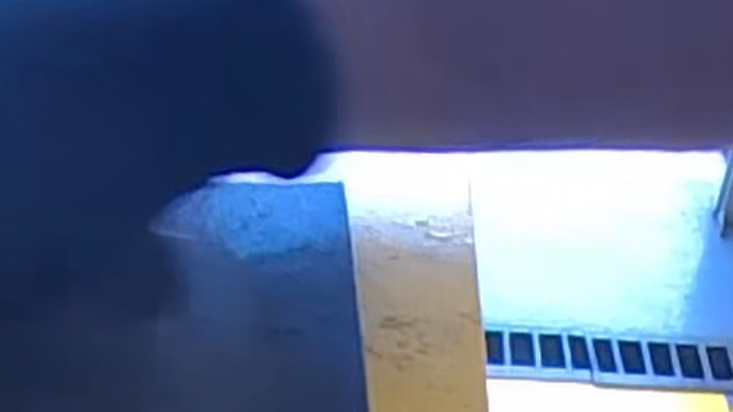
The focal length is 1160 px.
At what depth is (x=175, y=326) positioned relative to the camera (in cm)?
24.0

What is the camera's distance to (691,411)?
197.8cm

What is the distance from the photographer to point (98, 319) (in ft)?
0.764

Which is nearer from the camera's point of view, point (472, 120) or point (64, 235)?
point (64, 235)

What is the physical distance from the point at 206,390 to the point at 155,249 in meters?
0.031

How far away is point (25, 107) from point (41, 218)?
22 millimetres

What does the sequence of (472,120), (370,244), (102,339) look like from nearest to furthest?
(102,339) → (472,120) → (370,244)

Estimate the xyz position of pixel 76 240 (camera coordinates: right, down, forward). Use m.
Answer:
(-0.057, 0.007, 0.234)

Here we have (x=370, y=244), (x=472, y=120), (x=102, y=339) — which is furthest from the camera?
(x=370, y=244)

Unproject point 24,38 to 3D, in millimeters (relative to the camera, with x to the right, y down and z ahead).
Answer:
(-68, -33, 231)

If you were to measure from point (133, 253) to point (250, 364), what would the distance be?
0.107ft

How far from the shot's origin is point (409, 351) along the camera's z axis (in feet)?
0.849

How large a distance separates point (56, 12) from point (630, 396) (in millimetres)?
1885

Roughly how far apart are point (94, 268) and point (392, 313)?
0.227 ft

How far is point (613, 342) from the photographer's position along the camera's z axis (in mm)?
2043

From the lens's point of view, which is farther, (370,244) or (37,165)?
(370,244)

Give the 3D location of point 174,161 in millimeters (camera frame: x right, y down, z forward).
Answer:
(-39, -9, 236)

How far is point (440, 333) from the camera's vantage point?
267mm

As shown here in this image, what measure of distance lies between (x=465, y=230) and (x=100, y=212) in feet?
0.337

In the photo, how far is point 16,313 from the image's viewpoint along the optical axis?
227mm

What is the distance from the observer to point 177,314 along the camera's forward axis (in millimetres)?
241

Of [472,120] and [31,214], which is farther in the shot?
[472,120]

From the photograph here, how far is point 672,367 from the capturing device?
2063 mm
